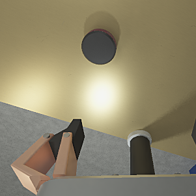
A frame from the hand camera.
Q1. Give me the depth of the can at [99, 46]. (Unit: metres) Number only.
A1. 0.384

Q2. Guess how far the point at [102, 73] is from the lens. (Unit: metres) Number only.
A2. 0.463

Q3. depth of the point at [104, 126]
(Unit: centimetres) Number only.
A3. 57.9

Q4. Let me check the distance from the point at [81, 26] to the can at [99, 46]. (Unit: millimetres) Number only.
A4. 70

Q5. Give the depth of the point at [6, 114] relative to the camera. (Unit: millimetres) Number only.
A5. 1557

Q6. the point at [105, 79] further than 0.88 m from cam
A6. No.

